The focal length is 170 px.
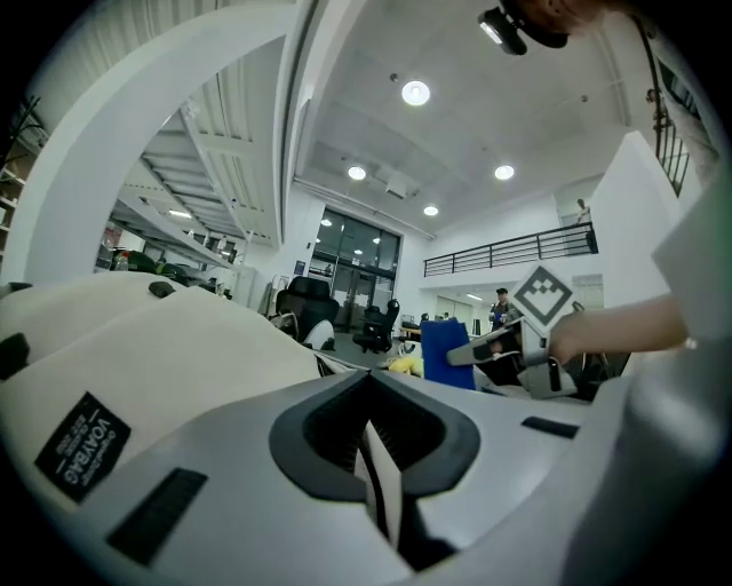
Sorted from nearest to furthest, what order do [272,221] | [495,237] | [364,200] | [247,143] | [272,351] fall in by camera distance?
[272,351]
[247,143]
[272,221]
[495,237]
[364,200]

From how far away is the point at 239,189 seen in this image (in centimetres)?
240.4

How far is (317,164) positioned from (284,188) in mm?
3771

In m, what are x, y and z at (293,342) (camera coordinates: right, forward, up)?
(-0.092, 0.202, -0.070)

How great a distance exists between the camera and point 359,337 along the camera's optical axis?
2.614m

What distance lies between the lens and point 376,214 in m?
6.287

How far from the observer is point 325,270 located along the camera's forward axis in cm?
574.7

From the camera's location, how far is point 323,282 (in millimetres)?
1435

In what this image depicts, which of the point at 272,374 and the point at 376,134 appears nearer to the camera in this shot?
the point at 272,374

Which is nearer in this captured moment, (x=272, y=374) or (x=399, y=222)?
(x=272, y=374)

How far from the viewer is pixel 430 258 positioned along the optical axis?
22.354ft

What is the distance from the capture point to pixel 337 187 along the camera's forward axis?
18.215 ft

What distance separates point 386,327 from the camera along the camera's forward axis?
2474 millimetres

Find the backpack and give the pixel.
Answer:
(150, 342)

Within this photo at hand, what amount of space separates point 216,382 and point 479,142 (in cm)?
592.4

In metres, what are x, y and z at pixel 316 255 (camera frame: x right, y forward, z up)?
(-1.690, 5.645, 1.072)

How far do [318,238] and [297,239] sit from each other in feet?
2.477

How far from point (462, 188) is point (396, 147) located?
258.8 centimetres
